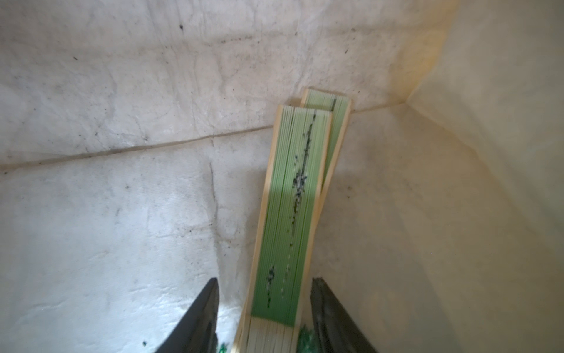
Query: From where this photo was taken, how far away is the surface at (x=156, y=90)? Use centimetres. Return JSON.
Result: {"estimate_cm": 12.2}
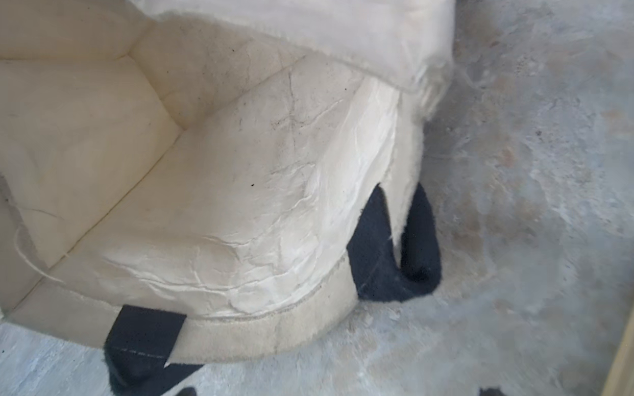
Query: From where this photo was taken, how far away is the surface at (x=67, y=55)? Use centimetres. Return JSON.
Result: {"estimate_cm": 28.0}
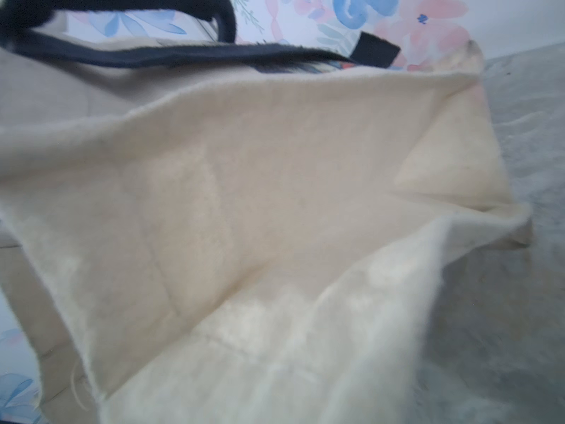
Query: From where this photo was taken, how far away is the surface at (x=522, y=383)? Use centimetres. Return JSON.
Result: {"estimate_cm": 14.3}
